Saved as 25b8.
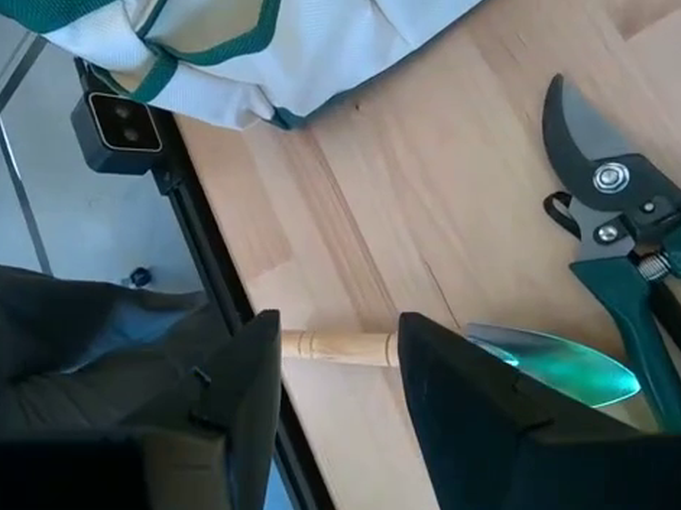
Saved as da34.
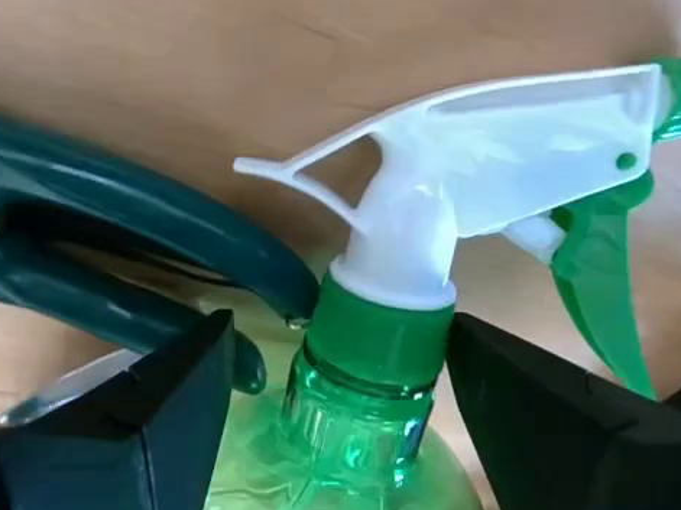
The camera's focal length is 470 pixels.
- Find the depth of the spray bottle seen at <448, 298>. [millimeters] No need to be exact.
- 99mm.
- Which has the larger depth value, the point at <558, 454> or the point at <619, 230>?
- The point at <619, 230>.
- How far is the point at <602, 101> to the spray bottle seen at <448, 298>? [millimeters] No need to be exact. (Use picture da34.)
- 46mm.
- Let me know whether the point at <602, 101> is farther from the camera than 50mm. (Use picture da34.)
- Yep.
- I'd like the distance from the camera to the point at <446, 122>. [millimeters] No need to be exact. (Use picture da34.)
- 91mm.
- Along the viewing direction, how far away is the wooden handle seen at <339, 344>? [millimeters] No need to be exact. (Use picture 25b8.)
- 248mm.
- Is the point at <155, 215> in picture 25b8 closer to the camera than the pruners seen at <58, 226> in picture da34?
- Nope.
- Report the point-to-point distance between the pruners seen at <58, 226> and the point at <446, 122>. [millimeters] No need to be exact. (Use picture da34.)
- 86mm.
